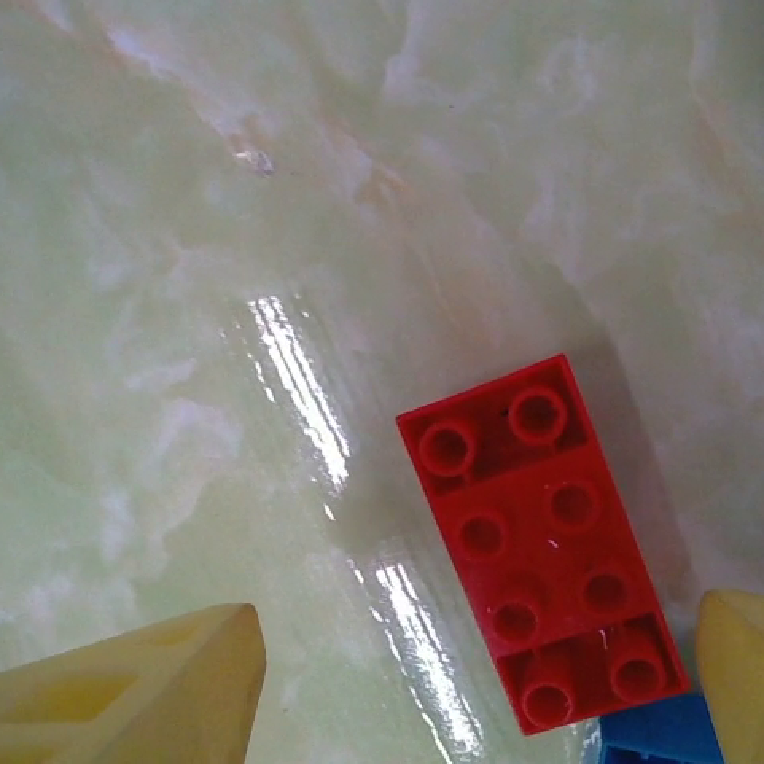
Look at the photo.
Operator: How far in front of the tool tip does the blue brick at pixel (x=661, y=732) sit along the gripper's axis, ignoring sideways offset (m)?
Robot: 0.008
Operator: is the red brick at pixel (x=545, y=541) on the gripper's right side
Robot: Yes
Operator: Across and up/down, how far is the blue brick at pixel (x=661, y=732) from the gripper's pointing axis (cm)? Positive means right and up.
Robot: [3.5, -3.5]
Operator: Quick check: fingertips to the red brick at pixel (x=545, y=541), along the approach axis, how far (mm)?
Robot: 18
